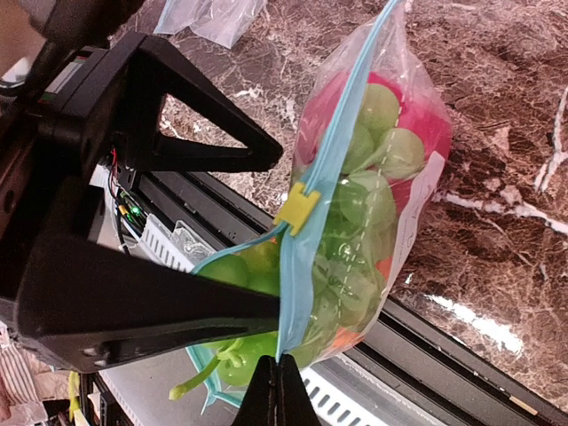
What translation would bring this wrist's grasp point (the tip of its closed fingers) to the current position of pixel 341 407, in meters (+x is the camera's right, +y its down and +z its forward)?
(0.053, 0.105, 0.115)

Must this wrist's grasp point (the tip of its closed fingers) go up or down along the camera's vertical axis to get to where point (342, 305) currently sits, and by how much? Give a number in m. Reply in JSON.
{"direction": "up", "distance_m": 0.020}

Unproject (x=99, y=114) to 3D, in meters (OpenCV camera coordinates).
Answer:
(-0.056, -0.031, 0.082)

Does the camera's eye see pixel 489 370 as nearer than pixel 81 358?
No

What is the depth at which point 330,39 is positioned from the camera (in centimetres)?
20.5

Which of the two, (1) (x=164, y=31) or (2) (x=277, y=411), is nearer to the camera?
(2) (x=277, y=411)

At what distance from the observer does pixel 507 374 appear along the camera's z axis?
0.465 feet

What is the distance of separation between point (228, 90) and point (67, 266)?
24.7 centimetres

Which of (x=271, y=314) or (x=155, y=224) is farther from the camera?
(x=155, y=224)

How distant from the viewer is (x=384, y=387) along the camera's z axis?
18.9cm

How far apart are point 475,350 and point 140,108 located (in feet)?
0.772

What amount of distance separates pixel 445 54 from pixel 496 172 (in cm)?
8.3

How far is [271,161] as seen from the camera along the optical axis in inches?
5.65

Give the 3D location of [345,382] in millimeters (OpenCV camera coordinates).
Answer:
(55, 131, 207)

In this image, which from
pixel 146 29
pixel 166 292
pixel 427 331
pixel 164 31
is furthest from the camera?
pixel 146 29

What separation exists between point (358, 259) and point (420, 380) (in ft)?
0.503

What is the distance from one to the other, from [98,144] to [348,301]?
0.337ft

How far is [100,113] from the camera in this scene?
0.083 m

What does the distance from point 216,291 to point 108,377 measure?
57.7cm

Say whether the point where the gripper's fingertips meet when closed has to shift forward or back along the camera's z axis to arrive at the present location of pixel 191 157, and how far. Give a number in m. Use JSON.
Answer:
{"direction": "forward", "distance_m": 0.046}

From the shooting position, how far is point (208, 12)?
261 millimetres

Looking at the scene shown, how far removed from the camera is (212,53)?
0.275m

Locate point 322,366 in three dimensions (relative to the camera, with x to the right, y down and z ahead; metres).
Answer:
(0.037, 0.120, 0.218)

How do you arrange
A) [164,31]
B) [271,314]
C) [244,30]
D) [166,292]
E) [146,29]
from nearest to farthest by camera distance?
[166,292]
[271,314]
[244,30]
[164,31]
[146,29]

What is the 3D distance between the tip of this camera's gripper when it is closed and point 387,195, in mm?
71

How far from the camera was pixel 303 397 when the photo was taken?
0.067m

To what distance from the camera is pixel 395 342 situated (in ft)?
0.616
